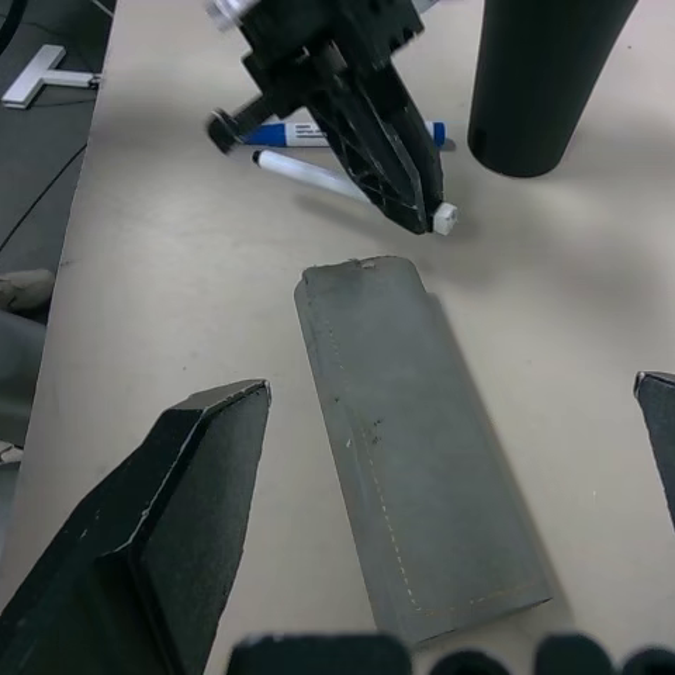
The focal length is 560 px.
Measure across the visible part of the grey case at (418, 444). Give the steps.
Actual size ≈ 15.5 cm
Endpoints: (370, 260), (467, 625)
Size in pixels = √((467 − 370)² + (625 − 260)²) = 378 px
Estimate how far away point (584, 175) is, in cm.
33.2
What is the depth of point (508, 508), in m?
0.201
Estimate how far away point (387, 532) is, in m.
0.194
